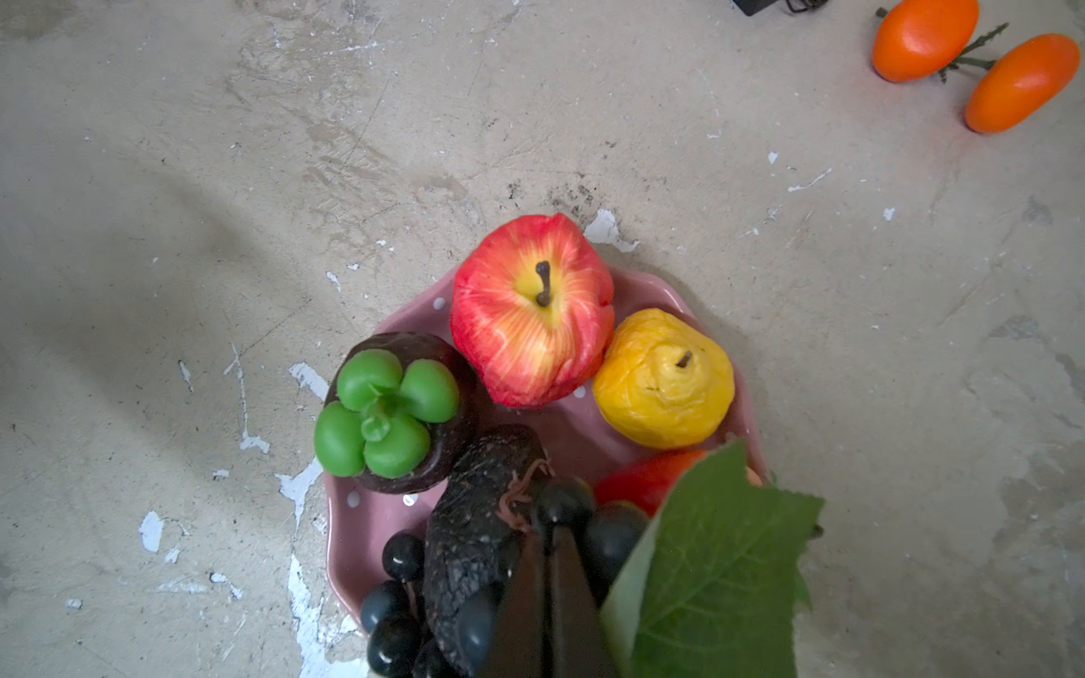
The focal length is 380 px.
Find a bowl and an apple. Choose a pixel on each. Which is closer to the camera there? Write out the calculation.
Bowl: pixel (589, 450), depth ≈ 18.5 cm
Apple: pixel (533, 292), depth ≈ 13.1 cm
Depths: 13.1 < 18.5
Closer to the camera: apple
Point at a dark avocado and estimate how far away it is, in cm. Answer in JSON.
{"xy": [469, 533], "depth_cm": 12.9}
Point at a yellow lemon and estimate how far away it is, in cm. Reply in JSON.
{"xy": [664, 379], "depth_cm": 13.4}
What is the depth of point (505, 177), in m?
0.23
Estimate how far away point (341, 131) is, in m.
0.23
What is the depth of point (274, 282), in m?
0.21
